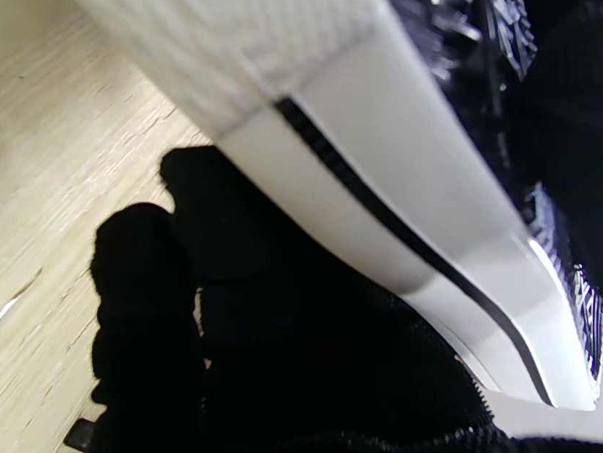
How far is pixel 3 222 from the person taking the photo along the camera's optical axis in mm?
135

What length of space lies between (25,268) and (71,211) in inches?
1.08

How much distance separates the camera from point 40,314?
0.17m

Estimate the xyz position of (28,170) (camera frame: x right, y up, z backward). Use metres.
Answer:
(-0.090, 0.019, -0.137)

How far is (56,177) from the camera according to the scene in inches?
5.96

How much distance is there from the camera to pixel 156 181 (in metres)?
0.23

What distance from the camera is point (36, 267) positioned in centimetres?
16.0

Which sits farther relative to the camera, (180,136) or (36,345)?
(180,136)

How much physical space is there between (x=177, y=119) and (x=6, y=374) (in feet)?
0.47

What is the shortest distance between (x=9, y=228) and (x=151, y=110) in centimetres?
8.7

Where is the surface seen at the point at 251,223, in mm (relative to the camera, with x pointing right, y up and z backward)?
(-8, 1, -69)

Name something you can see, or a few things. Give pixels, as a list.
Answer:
- shoe (375, 165)

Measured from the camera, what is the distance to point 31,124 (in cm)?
13.1

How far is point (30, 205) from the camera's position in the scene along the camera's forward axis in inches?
5.67

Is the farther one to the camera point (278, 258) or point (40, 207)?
point (40, 207)

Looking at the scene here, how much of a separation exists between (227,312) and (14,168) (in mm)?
104

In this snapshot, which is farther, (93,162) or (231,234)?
(93,162)

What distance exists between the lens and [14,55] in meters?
0.12
